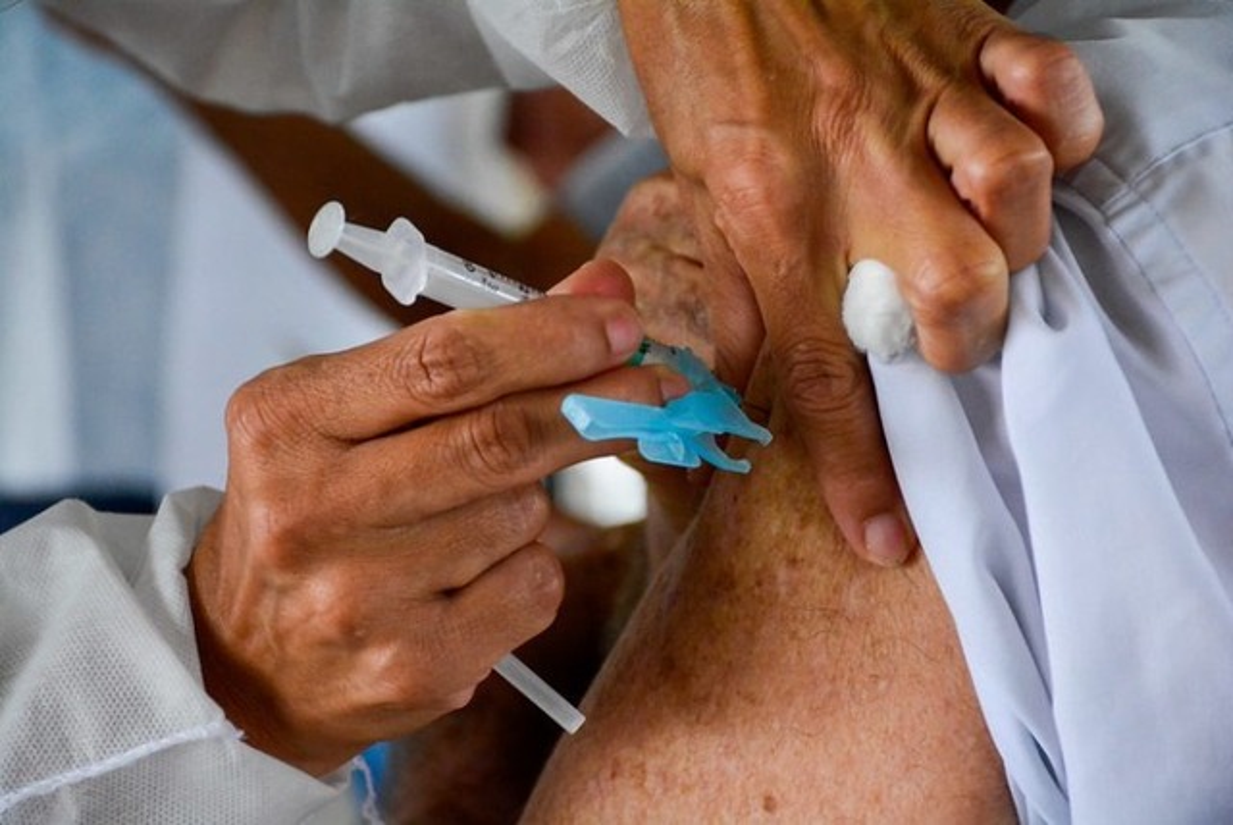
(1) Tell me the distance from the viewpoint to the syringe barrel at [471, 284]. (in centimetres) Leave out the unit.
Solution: 55.0
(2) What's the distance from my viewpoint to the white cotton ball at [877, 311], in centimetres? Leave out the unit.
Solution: 53.6
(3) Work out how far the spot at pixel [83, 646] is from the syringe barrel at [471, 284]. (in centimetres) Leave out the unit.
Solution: 14.4
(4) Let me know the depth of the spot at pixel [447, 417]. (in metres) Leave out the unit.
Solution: 0.529
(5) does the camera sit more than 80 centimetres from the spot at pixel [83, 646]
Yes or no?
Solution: No.
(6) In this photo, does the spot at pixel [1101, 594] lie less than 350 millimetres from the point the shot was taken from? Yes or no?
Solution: No.
